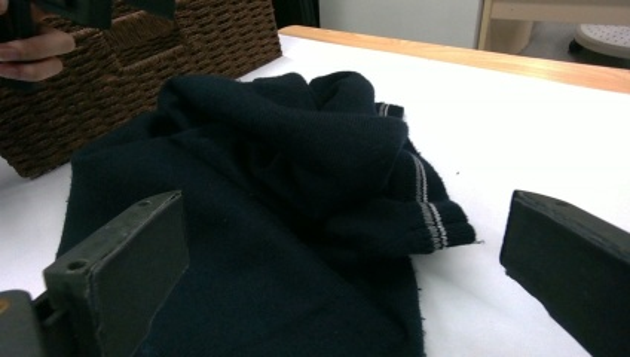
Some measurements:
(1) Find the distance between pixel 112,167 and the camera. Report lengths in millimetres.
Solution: Looks like 213 millimetres.
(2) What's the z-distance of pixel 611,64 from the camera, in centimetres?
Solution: It's 142.2 centimetres away.
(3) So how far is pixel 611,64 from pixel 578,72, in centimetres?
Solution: My estimate is 151.1 centimetres.
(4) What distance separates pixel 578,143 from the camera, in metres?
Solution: 0.257 metres, roughly.
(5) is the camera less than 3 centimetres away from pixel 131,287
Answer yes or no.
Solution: No.
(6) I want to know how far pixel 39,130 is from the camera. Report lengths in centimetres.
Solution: Roughly 34.6 centimetres from the viewpoint.
